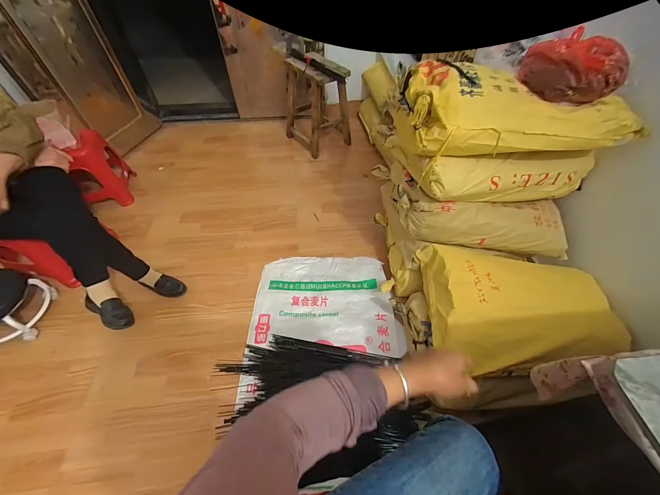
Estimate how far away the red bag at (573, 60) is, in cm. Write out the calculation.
Edges: (518, 65), (629, 64)
Real size ~ 33.4 cm
Apparent size = sqrt((629 - 518)**2 + (65 - 64)**2) = 111 px
Focal length ~ 280 px
Distance from the camera = focal length * real size / apparent size = 280 * 33.4 / 111 = 84.3 cm
